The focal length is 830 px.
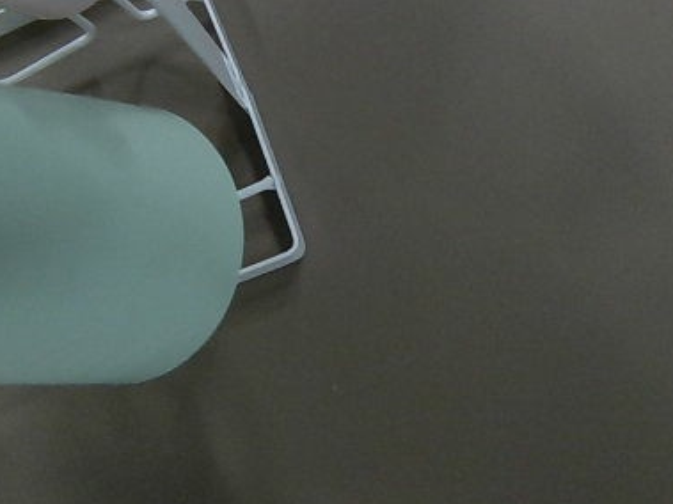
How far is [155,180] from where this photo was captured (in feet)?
0.605

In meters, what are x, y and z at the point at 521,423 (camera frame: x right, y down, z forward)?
(0.062, 0.057, 0.279)

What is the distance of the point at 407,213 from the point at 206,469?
114 millimetres

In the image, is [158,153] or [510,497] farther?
[510,497]

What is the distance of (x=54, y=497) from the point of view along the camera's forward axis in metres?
0.298

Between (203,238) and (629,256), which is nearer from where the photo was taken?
(203,238)

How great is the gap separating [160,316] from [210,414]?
110 millimetres

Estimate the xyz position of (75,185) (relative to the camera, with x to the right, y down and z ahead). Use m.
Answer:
(-0.052, -0.013, 0.165)

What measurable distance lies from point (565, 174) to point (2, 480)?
0.229 metres

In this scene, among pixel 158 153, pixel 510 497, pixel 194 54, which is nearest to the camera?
pixel 158 153

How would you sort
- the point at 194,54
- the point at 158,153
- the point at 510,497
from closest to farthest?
1. the point at 158,153
2. the point at 510,497
3. the point at 194,54

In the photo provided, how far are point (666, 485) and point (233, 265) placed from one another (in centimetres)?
16.5

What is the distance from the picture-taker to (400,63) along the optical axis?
0.978 ft

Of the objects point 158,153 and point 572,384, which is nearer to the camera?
point 158,153

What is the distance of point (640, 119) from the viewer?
28.5cm

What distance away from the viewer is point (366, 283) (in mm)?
291

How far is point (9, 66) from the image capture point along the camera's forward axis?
1.046ft

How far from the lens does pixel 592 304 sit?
0.280 meters

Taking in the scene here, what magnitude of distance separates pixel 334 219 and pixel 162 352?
109mm

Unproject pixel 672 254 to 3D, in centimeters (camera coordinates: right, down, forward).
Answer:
(11.3, 0.1, 27.9)

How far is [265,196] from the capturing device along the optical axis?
298 mm

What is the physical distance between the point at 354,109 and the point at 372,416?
0.109 meters

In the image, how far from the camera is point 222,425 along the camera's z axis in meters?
0.292
